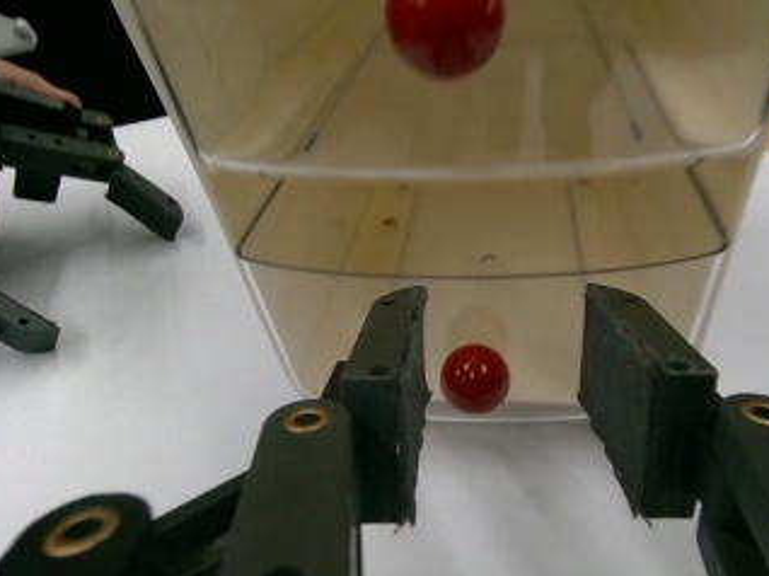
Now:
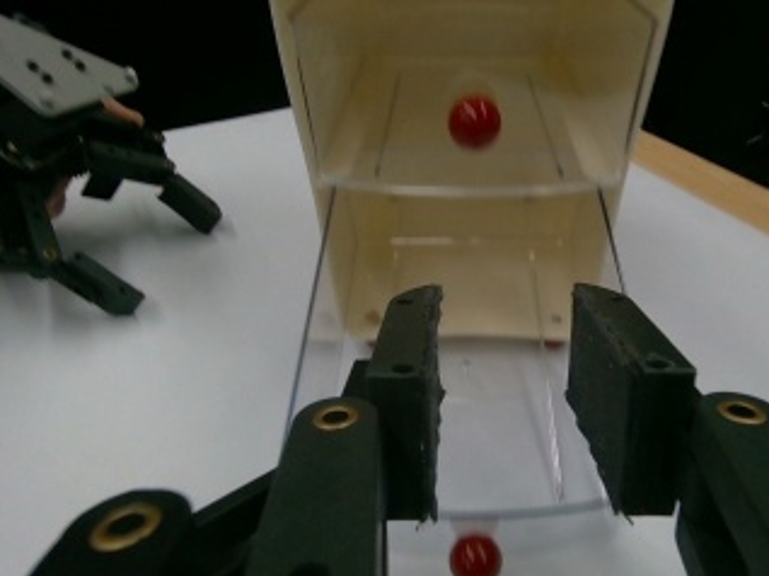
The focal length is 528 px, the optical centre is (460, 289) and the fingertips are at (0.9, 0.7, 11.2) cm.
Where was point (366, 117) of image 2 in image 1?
[321, 66]
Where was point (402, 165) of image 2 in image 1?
[361, 138]
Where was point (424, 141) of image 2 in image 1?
[403, 103]
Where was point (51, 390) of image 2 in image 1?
out of view
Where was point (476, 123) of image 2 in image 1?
[437, 15]
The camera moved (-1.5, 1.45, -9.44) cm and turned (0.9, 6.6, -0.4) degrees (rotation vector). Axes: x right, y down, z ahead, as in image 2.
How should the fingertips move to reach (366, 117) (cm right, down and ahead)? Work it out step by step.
Same point in image 1: (321, 66)
Lens distortion: small
Without the rotation = (321, 66) rotated by (-0.9, -6.6, 0.4) degrees = (256, 66)
Disparity in x = 256 − 366 = -110 px
Pixels from centre = 256 − 460 = -204 px
Depth = (focal length × move right − pixels from centre × move ahead) / disparity = (528 × (-1.5) − (-204) × (-9.44)) / (-110) = (-792 − 1925.76) / (-110) = -2717.76 / (-110) = 24.7 cm
Right of the camera = (x − centre x) × depth / focal length = (366 − 460) × 24.7 / 528 = -4.4 cm
Down from the camera = (y − centre y) × depth / focal length = (117 − 289) × 24.7 / 528 = -8.0 cm
From the fingertips = (right, down, depth) − fingertips = (-4.4, -8.0, 24.7) − (0.9, 0.7, 11.2) = (-5.3, -8.7, 13.5) cm
Between the fingers? no
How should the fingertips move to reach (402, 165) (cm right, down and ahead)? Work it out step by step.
Same point in image 1: (361, 138)
Lens distortion: small
Without the rotation = (361, 138) rotated by (-0.9, -6.6, 0.4) degrees = (298, 142)
Disparity in x = 298 − 402 = -104 px
Pixels from centre = 298 − 460 = -162 px
Depth = (focal length × move right − pixels from centre × move ahead) / disparity = (528 × (-1.5) − (-162) × (-9.44)) / (-104) = (-792 − 1529.28) / (-104) = -2321.28 / (-104) = 22.3 cm
Right of the camera = (x − centre x) × depth / focal length = (402 − 460) × 22.3 / 528 = -2.4 cm
Down from the camera = (y − centre y) × depth / focal length = (165 − 289) × 22.3 / 528 = -5.2 cm
From the fingertips = (right, down, depth) − fingertips = (-2.4, -5.2, 22.3) − (0.9, 0.7, 11.2) = (-3.3, -5.9, 11.1) cm
Between the fingers? no
